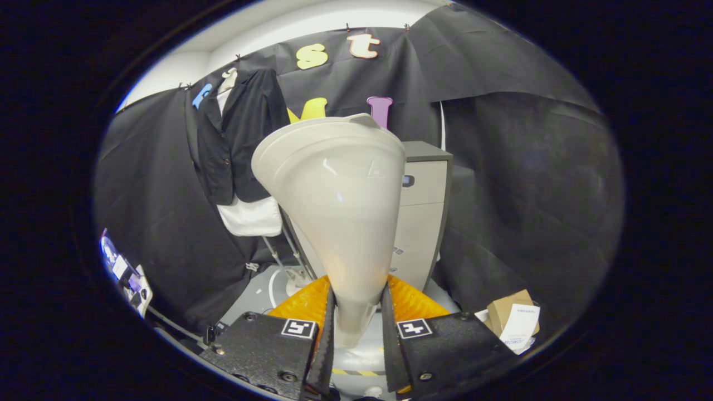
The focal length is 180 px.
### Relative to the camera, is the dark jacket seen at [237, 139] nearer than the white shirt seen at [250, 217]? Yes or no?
yes

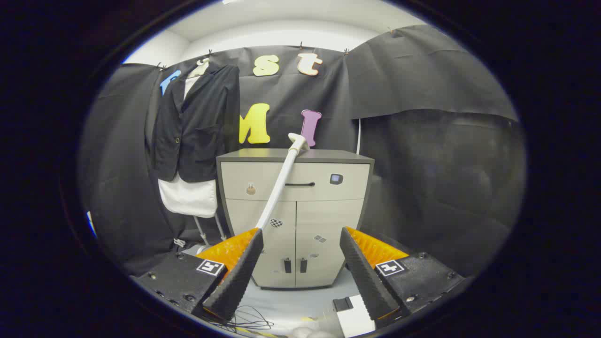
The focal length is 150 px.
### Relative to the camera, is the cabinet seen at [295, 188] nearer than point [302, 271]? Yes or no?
yes

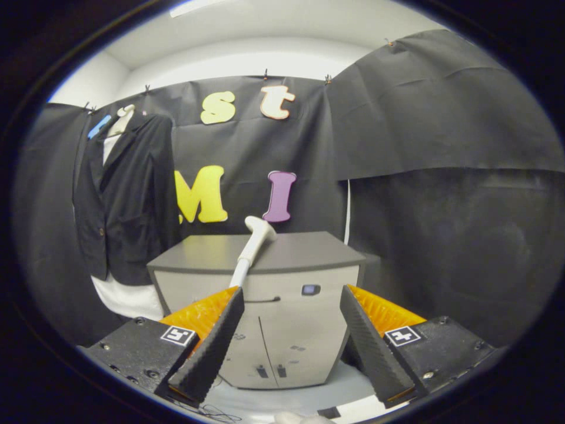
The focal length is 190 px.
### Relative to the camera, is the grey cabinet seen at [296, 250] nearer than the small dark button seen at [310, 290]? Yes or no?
no

